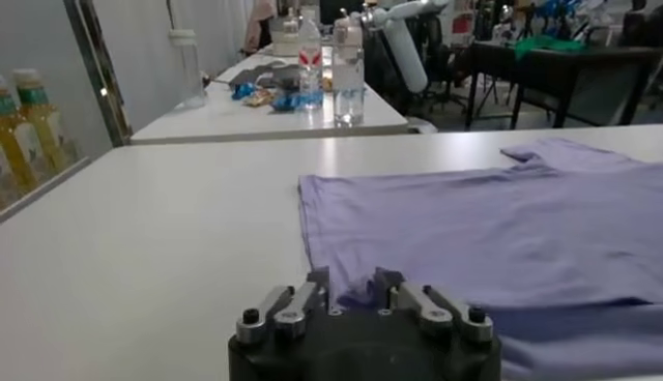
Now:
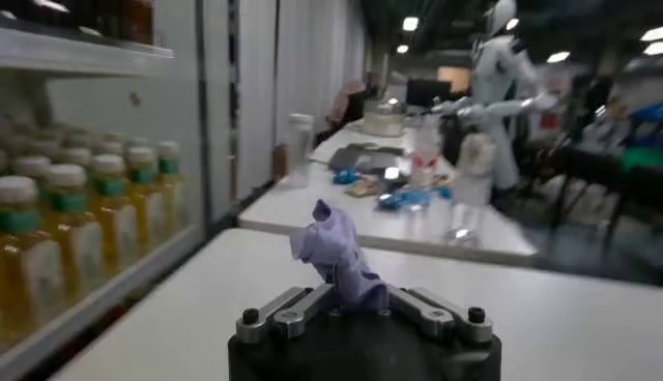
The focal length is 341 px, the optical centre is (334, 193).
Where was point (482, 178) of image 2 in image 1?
[355, 62]
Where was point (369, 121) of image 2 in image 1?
[278, 42]
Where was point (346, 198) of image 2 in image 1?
[245, 109]
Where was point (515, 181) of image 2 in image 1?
[425, 83]
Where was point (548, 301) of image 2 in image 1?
[410, 153]
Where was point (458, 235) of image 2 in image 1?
[346, 119]
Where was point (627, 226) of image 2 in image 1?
[529, 113]
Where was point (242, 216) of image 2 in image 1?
[135, 137]
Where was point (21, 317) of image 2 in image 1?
out of view
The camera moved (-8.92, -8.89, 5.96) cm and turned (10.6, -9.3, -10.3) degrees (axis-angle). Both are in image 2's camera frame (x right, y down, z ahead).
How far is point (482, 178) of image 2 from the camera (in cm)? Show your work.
Same point in image 1: (355, 62)
Lens distortion: small
With the camera's turn undone = (355, 62) rotated by (-10.6, 9.3, 10.3) degrees = (426, 138)
Disparity in x = 426 - 482 = -56 px
Pixels from centre = 426 - 334 = 92 px
Depth = (focal length * move right - pixels from centre * move ahead) / disparity = (341 * (-8.92) - 92 * 5.96) / (-56) = (-3041.72 - 548.32) / (-56) = -3590.04 / (-56) = 64.1 cm
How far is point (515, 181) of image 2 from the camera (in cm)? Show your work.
Same point in image 1: (425, 83)
Lens distortion: small
With the camera's turn undone = (425, 83) rotated by (-10.6, 9.3, 10.3) degrees = (496, 168)
Disparity in x = 496 - 515 = -19 px
Pixels from centre = 496 - 334 = 162 px
Depth = (focal length * move right - pixels from centre * move ahead) / disparity = (341 * (-8.92) - 162 * 5.96) / (-19) = (-3041.72 - 965.52) / (-19) = -4007.24 / (-19) = 210.9 cm
